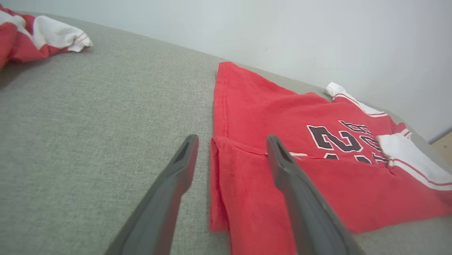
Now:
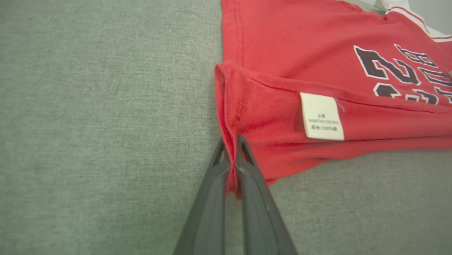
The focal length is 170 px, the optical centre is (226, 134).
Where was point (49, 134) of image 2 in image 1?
out of view
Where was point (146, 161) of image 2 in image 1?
out of view
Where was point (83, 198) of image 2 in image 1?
out of view
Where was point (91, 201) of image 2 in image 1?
out of view
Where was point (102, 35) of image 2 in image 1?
[101, 169]
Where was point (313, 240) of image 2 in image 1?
out of view
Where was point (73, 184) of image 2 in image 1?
out of view
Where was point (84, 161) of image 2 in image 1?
out of view
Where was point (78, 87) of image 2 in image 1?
[69, 240]
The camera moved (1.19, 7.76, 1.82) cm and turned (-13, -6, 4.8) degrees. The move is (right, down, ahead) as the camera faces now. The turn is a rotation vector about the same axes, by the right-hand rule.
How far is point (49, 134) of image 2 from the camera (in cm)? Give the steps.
Match in image 1: out of view, so can't triangulate
Depth by eye ≈ 8.9 cm
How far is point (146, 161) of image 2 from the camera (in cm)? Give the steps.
Match in image 1: out of view, so can't triangulate
Depth by eye ≈ 9.4 cm
